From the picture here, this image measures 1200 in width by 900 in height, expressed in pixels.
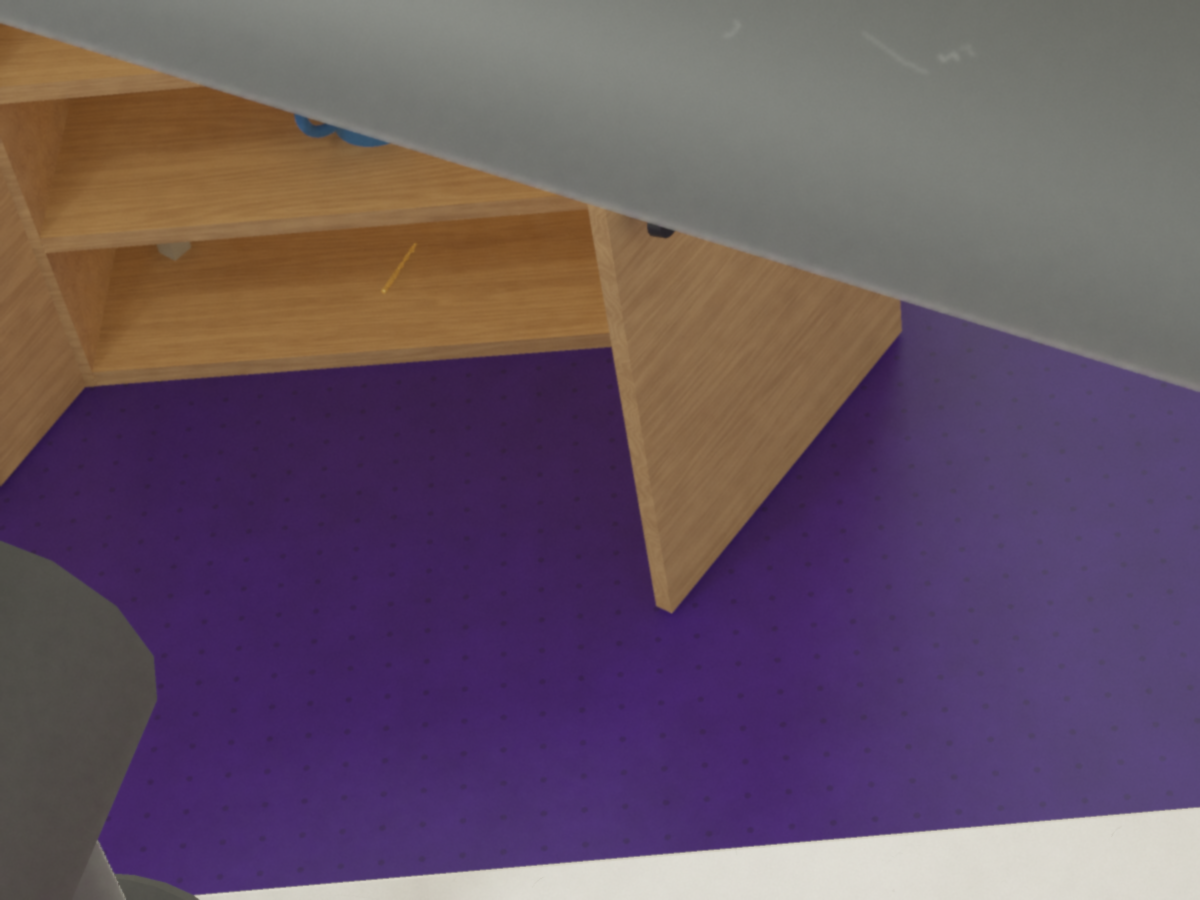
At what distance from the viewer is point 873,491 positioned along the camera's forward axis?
2.021 m

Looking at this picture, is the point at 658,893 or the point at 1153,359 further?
the point at 658,893

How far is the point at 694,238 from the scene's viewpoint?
1769 mm

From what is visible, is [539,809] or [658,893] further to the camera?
[539,809]

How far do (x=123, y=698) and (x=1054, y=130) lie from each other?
369mm

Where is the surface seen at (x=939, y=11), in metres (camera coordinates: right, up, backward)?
(0.044, 0.057, -0.340)

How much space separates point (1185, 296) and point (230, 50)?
0.440 feet

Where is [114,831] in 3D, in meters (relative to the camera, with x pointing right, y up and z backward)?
(-0.349, -0.274, -1.897)

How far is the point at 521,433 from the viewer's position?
2105 millimetres

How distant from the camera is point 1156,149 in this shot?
0.340 m

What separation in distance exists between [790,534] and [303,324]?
18.37 inches

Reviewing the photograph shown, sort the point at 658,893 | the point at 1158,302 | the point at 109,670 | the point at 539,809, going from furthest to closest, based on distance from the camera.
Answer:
the point at 539,809 > the point at 658,893 > the point at 109,670 > the point at 1158,302

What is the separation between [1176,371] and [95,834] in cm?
36.4

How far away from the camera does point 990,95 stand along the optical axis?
0.341m

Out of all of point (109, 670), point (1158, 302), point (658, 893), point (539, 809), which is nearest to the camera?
point (1158, 302)

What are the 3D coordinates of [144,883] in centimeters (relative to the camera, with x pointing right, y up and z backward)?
(-13.3, -12.6, -76.9)

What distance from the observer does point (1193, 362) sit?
36.0 cm

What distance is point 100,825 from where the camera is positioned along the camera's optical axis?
65.0cm

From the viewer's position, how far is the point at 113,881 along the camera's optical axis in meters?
0.686

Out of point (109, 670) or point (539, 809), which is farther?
point (539, 809)

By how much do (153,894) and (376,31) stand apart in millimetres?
462

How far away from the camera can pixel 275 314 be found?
7.237ft
